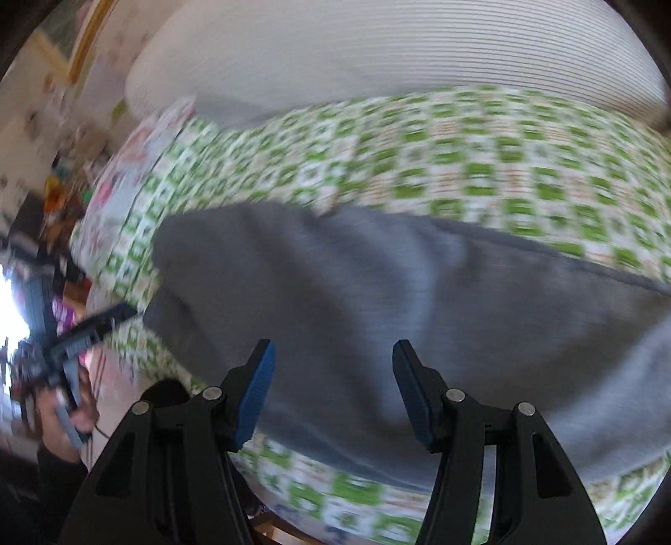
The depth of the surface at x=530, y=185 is 18.8 centimeters.
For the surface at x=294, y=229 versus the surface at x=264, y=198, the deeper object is the surface at x=264, y=198.
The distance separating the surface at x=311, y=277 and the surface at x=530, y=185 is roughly 23.5 centimeters.
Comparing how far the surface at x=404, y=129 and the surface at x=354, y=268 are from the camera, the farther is the surface at x=404, y=129.
